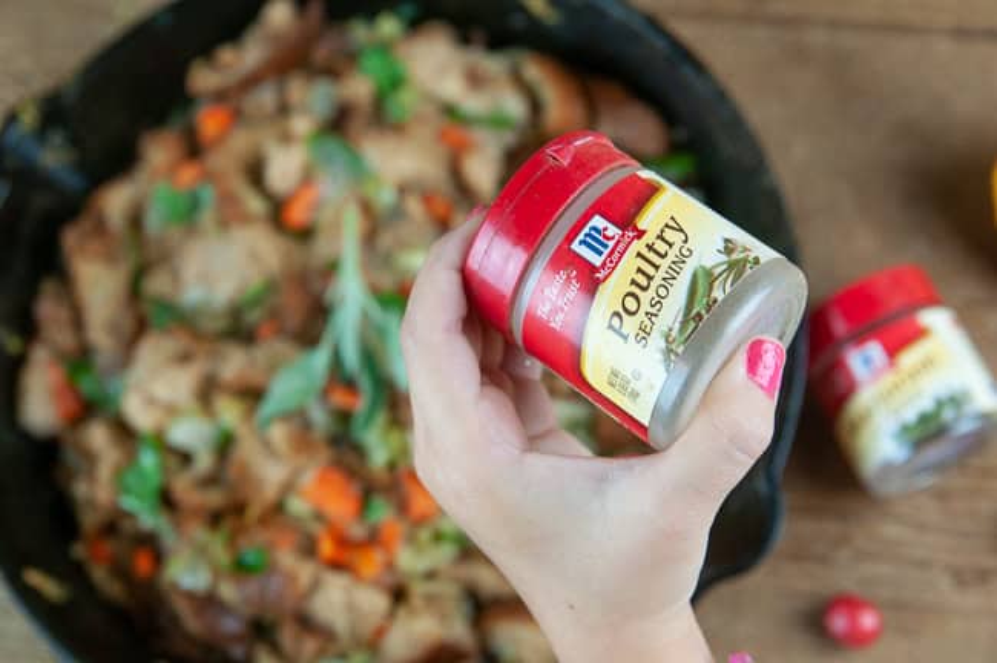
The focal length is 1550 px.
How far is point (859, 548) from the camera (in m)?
0.485
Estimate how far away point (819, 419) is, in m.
0.494
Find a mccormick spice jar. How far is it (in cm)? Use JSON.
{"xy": [625, 283], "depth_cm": 30.7}
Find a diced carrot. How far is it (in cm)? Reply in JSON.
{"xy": [333, 494], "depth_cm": 46.4}
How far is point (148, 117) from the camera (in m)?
0.513
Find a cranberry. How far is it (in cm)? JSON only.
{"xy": [853, 620], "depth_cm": 46.8}
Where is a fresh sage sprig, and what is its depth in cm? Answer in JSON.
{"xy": [345, 344], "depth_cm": 45.7}
